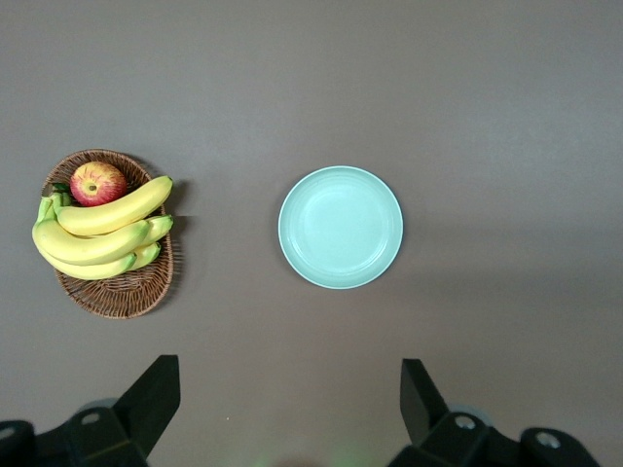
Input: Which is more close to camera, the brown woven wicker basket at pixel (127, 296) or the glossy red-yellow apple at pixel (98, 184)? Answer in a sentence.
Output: The glossy red-yellow apple is in front.
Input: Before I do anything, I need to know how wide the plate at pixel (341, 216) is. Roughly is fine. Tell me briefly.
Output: Something like 20 centimetres.
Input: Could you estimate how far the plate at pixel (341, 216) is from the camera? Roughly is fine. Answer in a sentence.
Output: It's 62 centimetres away.
